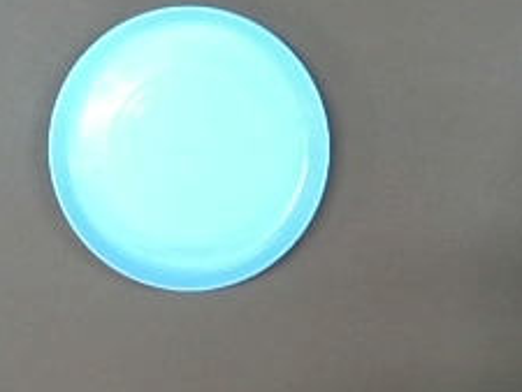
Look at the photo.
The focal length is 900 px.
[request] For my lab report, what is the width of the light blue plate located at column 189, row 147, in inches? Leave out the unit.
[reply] 7.4
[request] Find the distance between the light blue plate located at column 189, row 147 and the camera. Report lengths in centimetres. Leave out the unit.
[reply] 60.6
